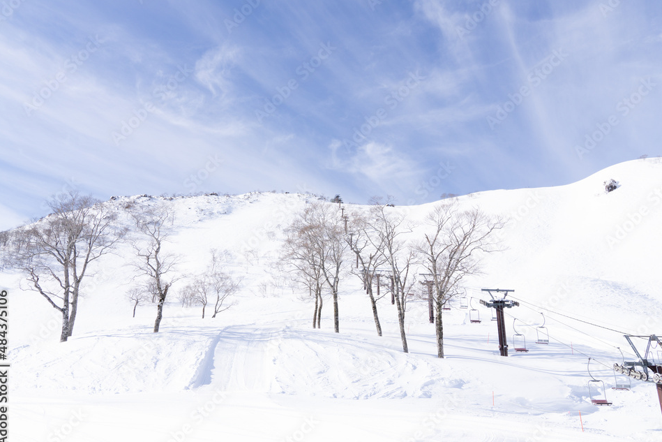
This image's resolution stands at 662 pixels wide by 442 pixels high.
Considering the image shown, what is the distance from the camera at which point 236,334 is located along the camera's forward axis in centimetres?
2784

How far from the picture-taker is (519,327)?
37.5 m

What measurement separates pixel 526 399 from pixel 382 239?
12640 millimetres

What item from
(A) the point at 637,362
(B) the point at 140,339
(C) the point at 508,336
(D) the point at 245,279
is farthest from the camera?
(D) the point at 245,279

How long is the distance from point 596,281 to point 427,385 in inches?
1576

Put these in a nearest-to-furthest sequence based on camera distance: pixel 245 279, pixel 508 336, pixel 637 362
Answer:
pixel 637 362, pixel 508 336, pixel 245 279

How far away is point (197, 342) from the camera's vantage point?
23092 millimetres

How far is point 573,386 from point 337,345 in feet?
46.8

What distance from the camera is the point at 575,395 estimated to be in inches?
767

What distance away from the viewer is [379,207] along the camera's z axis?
2793cm

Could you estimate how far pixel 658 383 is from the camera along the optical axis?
16.0 meters

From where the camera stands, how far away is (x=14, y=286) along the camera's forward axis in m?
60.8

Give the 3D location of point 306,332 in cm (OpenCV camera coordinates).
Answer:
(-193, 887, 2820)

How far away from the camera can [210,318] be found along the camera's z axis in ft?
143

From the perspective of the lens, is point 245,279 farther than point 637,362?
Yes

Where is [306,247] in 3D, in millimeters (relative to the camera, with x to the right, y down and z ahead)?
(-2217, 2466, 32426)

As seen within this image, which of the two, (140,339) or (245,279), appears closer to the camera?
(140,339)

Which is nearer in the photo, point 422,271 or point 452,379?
point 452,379

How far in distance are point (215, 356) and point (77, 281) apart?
11.0 metres

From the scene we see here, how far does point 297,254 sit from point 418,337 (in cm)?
1327

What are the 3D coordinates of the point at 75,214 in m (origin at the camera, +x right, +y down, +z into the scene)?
(-18.15, -0.46, 25.46)

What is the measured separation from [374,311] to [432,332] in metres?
8.20

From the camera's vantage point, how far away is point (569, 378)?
21.7 meters
